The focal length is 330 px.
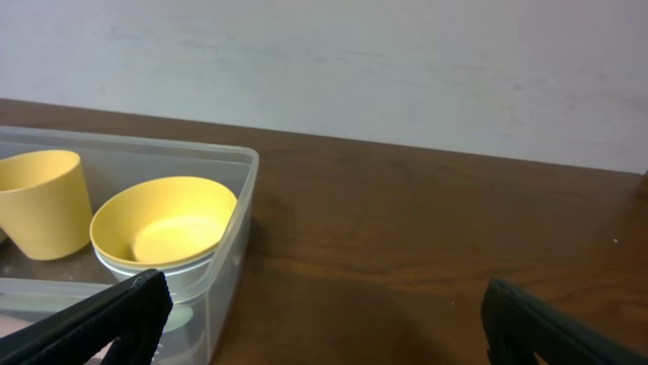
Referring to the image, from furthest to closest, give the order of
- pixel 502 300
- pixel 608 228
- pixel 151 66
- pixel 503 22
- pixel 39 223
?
pixel 151 66
pixel 503 22
pixel 608 228
pixel 39 223
pixel 502 300

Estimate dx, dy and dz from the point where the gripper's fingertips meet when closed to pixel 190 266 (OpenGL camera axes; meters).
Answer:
(-0.098, -0.029, -0.154)

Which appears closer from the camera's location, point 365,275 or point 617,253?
point 365,275

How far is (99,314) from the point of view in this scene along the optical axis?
6.8 cm

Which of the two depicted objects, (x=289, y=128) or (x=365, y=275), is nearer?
(x=365, y=275)

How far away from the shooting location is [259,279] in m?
0.316

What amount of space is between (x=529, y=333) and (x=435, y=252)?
30.9 centimetres

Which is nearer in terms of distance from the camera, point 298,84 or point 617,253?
point 617,253

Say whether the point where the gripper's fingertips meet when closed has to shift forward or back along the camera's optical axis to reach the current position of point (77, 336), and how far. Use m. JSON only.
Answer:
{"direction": "back", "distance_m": 0.032}

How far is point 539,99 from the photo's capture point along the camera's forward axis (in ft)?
1.773

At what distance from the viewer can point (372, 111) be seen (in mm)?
578

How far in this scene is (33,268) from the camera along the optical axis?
0.302 metres

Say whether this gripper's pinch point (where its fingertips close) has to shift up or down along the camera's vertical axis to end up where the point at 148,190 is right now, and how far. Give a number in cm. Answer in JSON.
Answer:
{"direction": "up", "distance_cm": 2.6}

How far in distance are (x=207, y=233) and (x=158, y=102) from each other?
15.24 inches

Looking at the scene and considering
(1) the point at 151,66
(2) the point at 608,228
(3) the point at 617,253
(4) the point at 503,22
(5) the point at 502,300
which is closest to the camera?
(5) the point at 502,300

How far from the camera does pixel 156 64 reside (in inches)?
22.47

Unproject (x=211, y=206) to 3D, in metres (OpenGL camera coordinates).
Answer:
(-0.112, -0.026, -0.335)

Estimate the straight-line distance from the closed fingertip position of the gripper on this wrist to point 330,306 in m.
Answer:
0.216

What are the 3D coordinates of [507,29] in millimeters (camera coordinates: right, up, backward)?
(283, 229, -493)

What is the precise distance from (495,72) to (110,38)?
0.644 m

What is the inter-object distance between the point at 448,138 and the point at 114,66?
60.9 cm

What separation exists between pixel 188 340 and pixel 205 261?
56mm

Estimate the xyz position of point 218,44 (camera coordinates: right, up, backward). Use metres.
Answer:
(-0.171, 0.227, -0.543)

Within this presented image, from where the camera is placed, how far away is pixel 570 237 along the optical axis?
0.414 meters

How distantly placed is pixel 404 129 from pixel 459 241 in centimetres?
26.0

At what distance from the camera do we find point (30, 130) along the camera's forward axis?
1.080 ft

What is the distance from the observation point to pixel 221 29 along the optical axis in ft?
1.741
